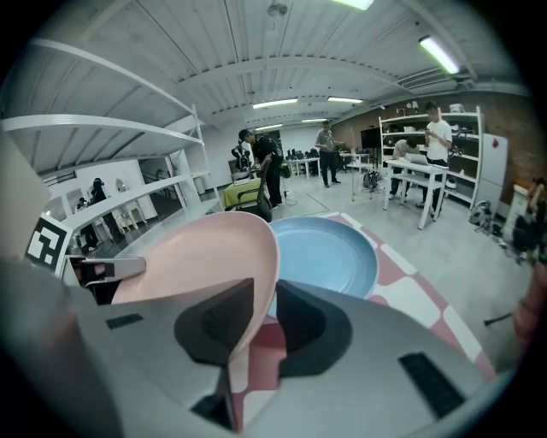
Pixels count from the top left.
**Measured from the camera, is the surface at (259, 101) farther than the surface at (217, 103)? Answer yes or no.**
Yes

**Locate a blue plate with one point. If it isn't there, say "NOT_FOUND".**
(330, 257)

**Where in the image do you see the pink plate, and how far from the camera (in meters)? If it isn't there, say "NOT_FOUND".**
(197, 257), 0.2m

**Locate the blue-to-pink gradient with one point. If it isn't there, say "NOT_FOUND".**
NOT_FOUND

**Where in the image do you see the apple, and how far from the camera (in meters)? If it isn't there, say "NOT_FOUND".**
NOT_FOUND

